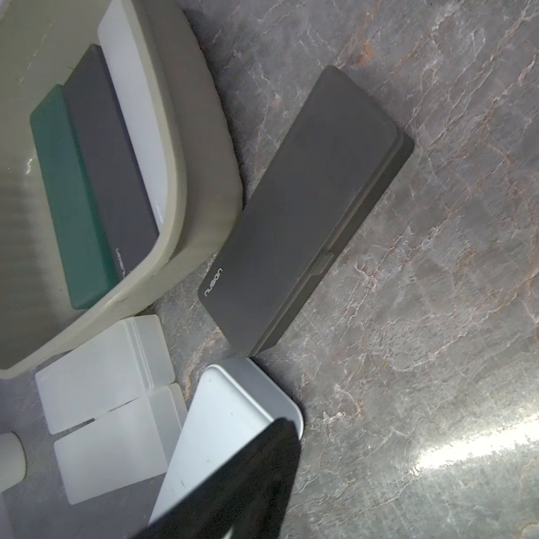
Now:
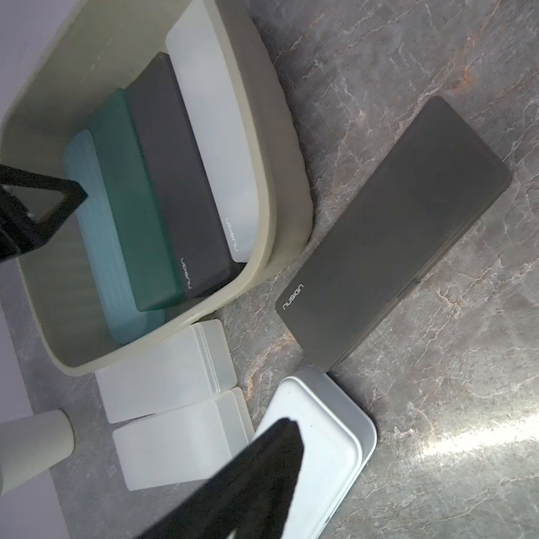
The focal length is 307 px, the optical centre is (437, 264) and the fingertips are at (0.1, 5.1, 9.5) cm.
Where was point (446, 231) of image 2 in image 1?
[348, 196]
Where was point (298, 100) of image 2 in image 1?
[222, 90]
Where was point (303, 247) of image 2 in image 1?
[230, 228]
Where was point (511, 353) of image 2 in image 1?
[426, 320]
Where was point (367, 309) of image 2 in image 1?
[281, 286]
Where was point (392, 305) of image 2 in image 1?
[306, 279]
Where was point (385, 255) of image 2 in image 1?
[295, 228]
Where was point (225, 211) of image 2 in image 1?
[153, 195]
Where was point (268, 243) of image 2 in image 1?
[177, 215]
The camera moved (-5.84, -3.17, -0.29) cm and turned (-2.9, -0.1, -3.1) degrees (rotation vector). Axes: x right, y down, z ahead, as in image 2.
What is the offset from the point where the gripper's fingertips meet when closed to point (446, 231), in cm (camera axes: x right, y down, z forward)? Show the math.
Same point in image 1: (348, 196)
Lens distortion: small
Corrected for the turn = (348, 196) rotated by (2.9, 0.1, 3.1) degrees = (352, 175)
Parallax in x = 352 − 446 = -94 px
Pixels from centre = 352 − 437 = -85 px
Depth = (focal length × move right − pixels from centre × move ahead) / parallax = (307 × (-5.84) − (-85) × (-0.29)) / (-94) = (-1792.88 − 24.65) / (-94) = -1817.53 / (-94) = 19.3 cm
Right of the camera ≈ 0.6 cm
Down from the camera ≈ -1.9 cm
Offset = (right, down, depth) − fingertips = (0.6, -1.9, 19.3) − (0.1, 5.1, 9.5) = (0.5, -7.0, 9.8) cm
Is that point where the fingertips would close? no
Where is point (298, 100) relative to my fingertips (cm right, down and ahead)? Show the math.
Same point in image 1: (222, 90)
Lens distortion: small
Corrected for the turn = (222, 90) rotated by (2.9, 0.1, 3.1) degrees = (226, 57)
Parallax in x = 226 − 298 = -72 px
Pixels from centre = 226 − 437 = -211 px
Depth = (focal length × move right − pixels from centre × move ahead) / parallax = (307 × (-5.84) − (-211) × (-0.29)) / (-72) = (-1792.88 − 61.19) / (-72) = -1854.07 / (-72) = 25.8 cm
Right of the camera ≈ -11.7 cm
Down from the camera ≈ -12.8 cm
Offset = (right, down, depth) − fingertips = (-11.7, -12.8, 25.8) − (0.1, 5.1, 9.5) = (-11.8, -17.9, 16.3) cm
Is that point where the fingertips would close? no
